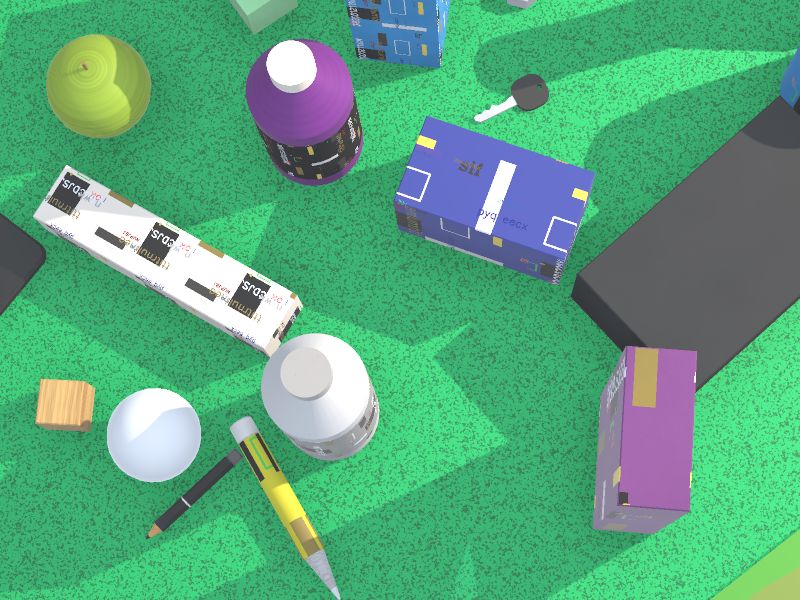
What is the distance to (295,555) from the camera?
0.998 metres

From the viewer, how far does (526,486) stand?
39.41 inches

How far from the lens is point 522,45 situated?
1.073m

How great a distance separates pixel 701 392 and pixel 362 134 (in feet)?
0.981

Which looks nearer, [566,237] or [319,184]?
[566,237]

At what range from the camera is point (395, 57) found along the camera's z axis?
1.063 m

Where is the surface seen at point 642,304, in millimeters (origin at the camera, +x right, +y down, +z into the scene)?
(157, 3, 955)

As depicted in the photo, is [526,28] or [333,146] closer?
[333,146]

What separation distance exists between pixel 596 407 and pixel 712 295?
4.59 inches

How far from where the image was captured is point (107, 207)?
1.021 metres

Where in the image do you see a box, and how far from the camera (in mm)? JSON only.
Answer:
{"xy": [169, 261], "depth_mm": 1010}

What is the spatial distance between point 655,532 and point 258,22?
1.499ft

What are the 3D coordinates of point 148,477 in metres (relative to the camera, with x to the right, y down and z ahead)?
(-0.166, 0.117, 0.973)

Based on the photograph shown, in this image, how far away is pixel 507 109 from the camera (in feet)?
3.479

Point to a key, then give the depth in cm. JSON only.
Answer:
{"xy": [520, 97], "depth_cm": 106.0}

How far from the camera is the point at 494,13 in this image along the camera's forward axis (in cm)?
107.9

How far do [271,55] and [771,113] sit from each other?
0.333 metres

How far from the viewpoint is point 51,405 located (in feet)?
3.277
